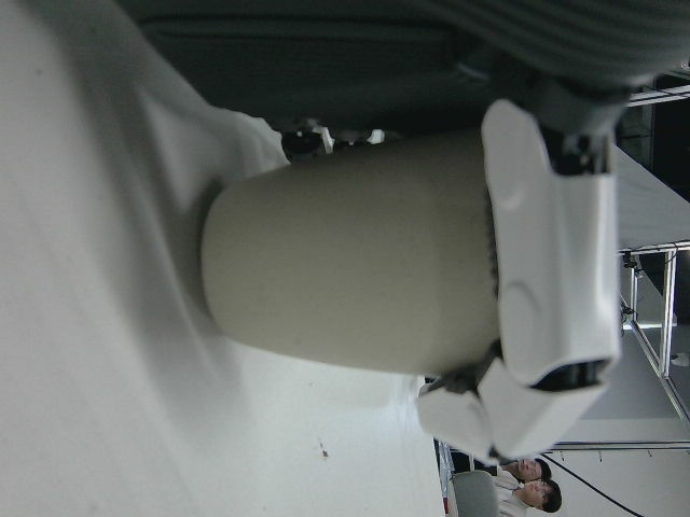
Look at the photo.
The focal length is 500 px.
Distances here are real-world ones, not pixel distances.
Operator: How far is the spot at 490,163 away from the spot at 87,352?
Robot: 0.094 m
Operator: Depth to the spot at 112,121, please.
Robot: 0.125 m
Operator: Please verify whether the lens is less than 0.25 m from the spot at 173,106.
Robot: Yes
